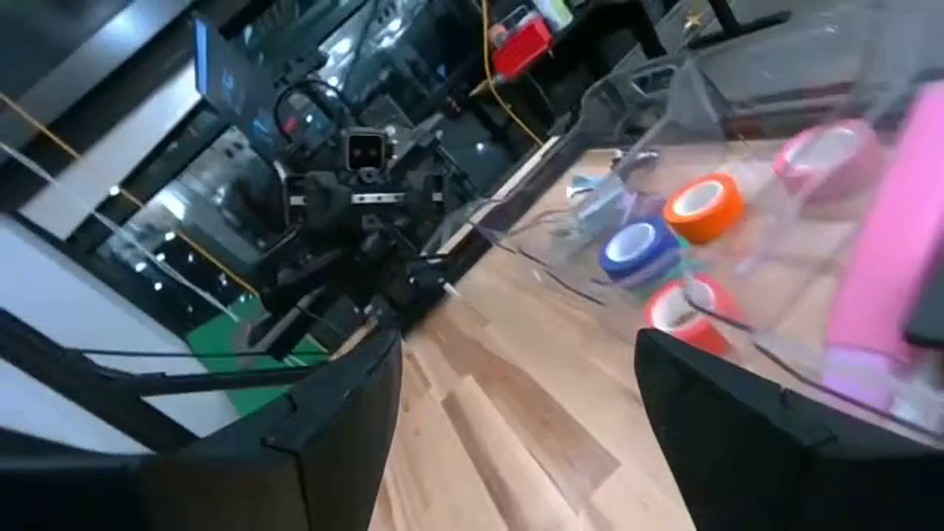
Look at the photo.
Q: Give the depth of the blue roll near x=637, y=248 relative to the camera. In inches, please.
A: approx. 15 in
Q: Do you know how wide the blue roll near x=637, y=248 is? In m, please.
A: approx. 0.06 m
